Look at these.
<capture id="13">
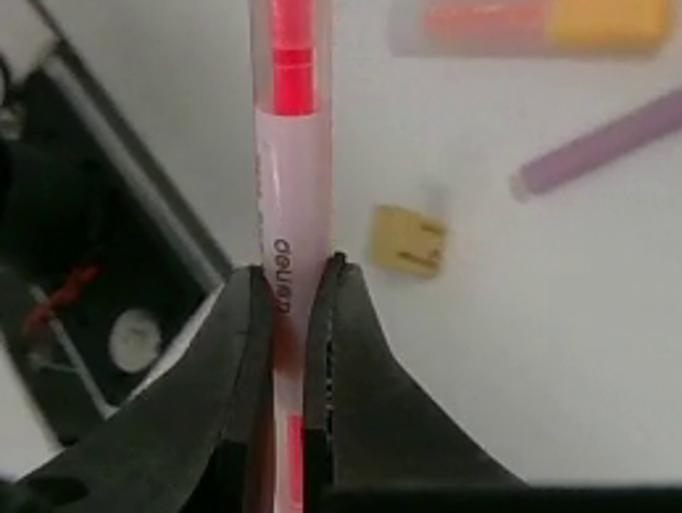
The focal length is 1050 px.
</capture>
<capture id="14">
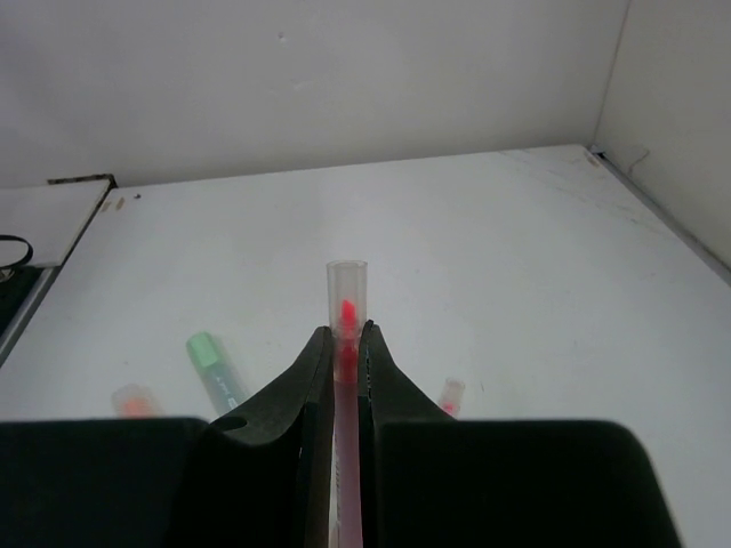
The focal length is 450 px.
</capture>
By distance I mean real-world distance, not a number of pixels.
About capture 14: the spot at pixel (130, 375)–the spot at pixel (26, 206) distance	382mm
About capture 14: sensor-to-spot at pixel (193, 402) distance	367mm
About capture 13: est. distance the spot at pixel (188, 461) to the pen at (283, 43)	60mm
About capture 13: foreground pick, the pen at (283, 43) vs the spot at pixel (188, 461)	the spot at pixel (188, 461)
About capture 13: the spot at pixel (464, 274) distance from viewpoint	388mm
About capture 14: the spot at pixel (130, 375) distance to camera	391mm
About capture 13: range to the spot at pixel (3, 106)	577mm
